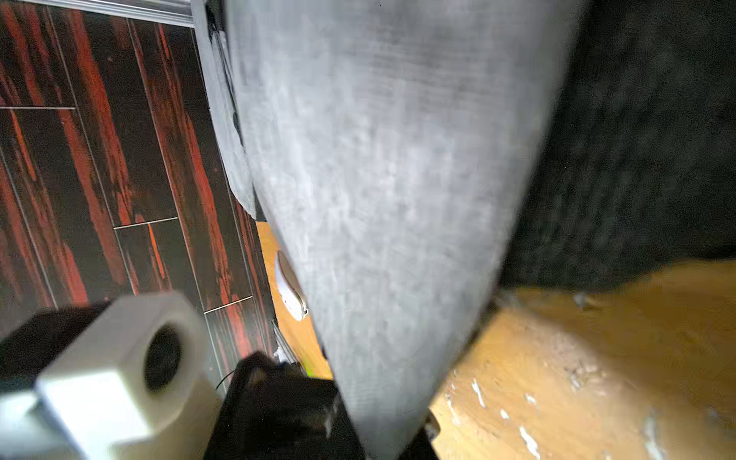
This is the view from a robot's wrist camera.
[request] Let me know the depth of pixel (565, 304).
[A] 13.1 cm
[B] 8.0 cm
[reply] B
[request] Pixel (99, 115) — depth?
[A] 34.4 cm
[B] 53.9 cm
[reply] B
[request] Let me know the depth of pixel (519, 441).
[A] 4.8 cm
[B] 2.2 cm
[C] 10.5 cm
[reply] C
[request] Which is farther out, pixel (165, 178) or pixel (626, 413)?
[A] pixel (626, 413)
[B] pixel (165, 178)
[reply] B
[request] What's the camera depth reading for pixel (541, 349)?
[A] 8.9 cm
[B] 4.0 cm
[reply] A
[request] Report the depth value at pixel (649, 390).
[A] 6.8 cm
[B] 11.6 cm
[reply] A
